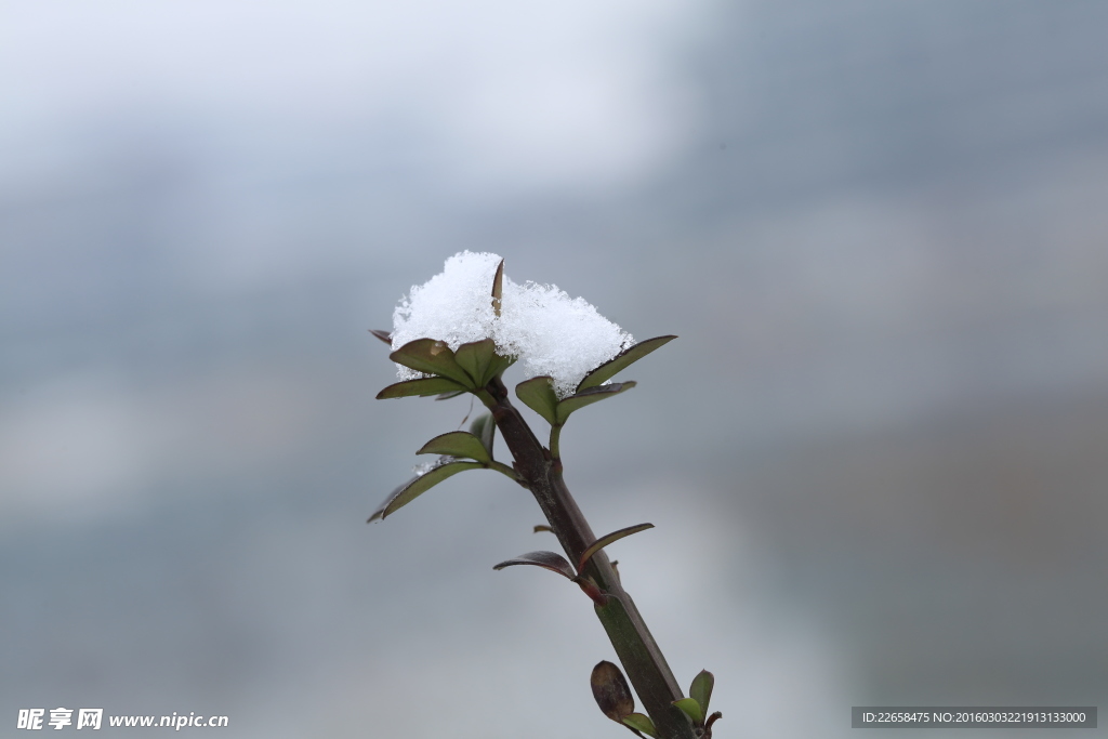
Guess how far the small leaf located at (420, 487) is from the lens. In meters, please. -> 0.082
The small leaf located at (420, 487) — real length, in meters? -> 0.013
